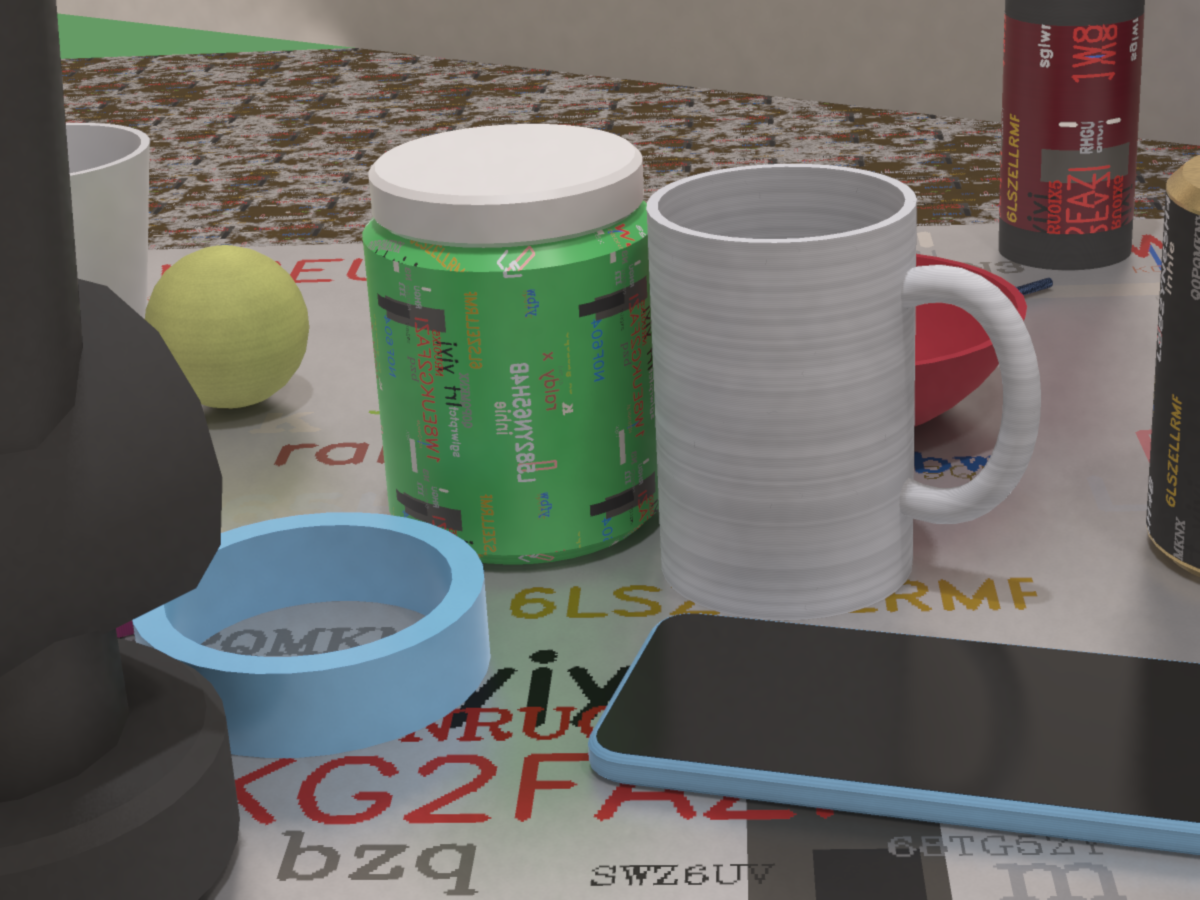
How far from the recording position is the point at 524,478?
60.2cm

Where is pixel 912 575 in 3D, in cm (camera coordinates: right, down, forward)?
(8.9, 3.6, 60.1)

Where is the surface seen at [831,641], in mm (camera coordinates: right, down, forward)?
(60, 50, 551)

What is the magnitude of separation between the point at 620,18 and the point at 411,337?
416.7 cm

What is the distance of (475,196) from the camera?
0.575 metres

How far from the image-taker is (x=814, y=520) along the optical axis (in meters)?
0.568

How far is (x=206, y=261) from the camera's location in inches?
28.32

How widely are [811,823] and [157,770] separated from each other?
14.9 cm

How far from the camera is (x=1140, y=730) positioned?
504 millimetres

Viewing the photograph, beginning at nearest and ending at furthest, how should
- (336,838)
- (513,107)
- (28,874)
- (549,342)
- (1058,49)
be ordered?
1. (28,874)
2. (336,838)
3. (549,342)
4. (1058,49)
5. (513,107)

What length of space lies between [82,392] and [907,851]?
20.8 centimetres

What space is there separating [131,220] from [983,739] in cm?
39.3

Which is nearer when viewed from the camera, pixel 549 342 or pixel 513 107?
pixel 549 342

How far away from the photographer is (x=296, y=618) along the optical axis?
1.953 ft

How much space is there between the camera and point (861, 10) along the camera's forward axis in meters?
4.309

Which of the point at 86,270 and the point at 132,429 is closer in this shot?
the point at 132,429

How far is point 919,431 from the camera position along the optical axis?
69.6 cm
